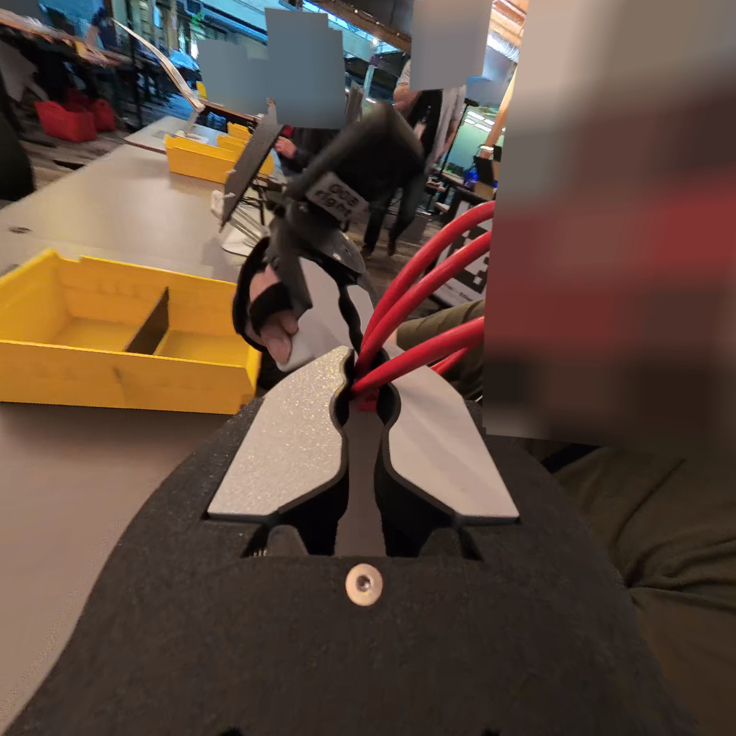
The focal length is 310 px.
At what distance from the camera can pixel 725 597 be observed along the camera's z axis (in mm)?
205

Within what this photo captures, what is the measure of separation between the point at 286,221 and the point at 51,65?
18.307ft

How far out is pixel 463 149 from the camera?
196.24 inches

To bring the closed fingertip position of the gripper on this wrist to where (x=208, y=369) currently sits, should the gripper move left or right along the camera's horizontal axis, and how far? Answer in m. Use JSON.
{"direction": "left", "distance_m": 0.188}

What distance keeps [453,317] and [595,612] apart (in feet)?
1.436

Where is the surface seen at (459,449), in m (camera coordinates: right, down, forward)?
(0.023, 0.021, 0.079)

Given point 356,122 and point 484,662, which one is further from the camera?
point 356,122

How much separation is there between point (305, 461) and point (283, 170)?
90.90 inches

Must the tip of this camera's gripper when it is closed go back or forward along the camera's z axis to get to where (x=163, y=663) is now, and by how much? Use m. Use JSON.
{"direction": "back", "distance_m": 0.103}

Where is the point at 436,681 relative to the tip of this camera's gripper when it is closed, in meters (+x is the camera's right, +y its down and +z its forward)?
(0.010, 0.049, -0.104)

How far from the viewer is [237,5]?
4808mm

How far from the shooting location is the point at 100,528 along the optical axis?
0.963ft

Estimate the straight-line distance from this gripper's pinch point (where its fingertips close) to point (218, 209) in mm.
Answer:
921

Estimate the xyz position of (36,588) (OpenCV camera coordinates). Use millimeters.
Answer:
(-269, 179, 251)

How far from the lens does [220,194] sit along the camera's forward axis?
0.943 m

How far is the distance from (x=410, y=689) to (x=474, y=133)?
646.9 centimetres

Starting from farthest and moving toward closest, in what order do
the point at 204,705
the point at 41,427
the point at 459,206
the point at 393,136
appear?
the point at 459,206
the point at 41,427
the point at 393,136
the point at 204,705

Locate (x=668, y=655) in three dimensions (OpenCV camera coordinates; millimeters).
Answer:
(202, 193, 208)

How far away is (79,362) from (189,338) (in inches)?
8.03

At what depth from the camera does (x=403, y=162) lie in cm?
19.6

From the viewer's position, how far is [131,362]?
13.42 inches

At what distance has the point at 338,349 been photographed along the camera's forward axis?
0.391 feet

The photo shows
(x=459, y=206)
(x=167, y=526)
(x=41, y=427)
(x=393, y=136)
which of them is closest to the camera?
(x=167, y=526)

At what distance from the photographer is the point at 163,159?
1.441 metres

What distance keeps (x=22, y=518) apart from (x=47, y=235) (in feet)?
2.401

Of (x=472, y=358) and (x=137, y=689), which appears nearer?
(x=137, y=689)
